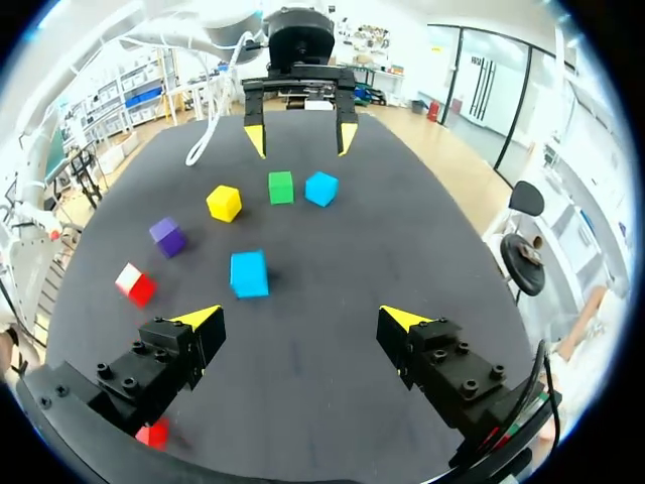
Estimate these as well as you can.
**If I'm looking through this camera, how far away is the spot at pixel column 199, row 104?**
Approx. 211.8 cm.

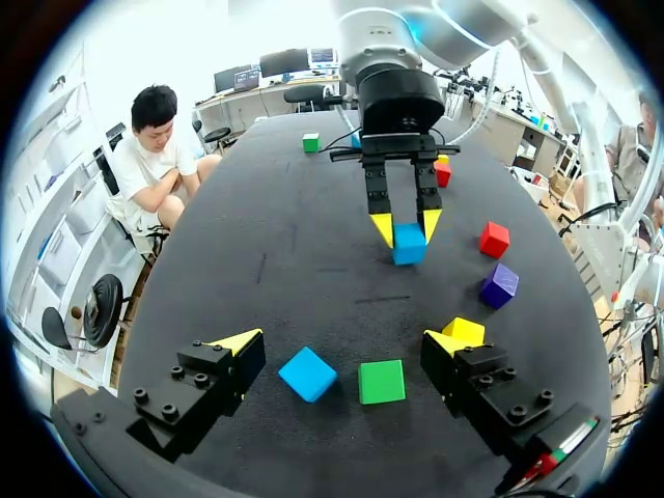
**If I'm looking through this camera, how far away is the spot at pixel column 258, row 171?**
Approx. 36.6 cm.

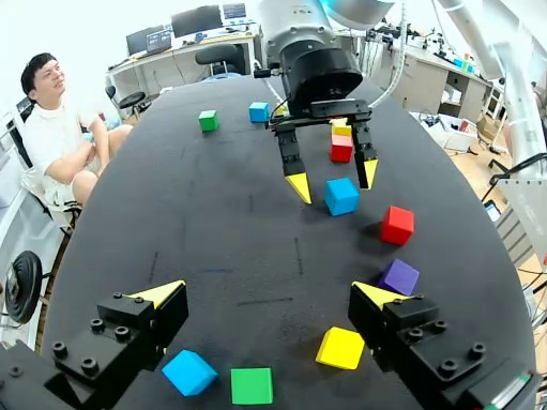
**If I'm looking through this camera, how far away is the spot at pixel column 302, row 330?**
Approx. 18.1 cm.

